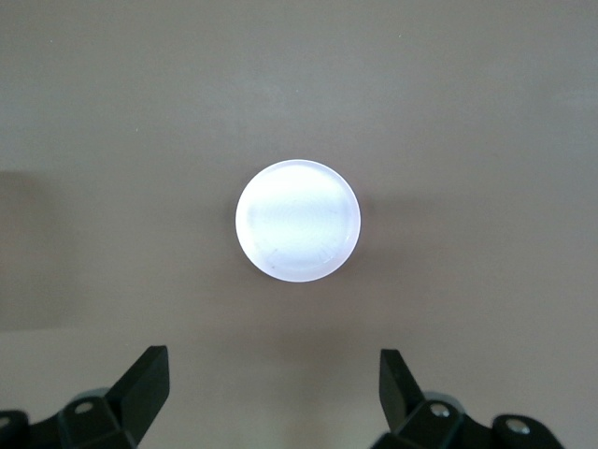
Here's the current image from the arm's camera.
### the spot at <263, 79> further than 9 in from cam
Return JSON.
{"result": true}

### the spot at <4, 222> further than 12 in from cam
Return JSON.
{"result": true}

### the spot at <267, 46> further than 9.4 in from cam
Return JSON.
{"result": true}

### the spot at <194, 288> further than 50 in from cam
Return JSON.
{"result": false}

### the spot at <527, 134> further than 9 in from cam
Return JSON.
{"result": true}

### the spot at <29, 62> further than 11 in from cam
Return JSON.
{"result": true}

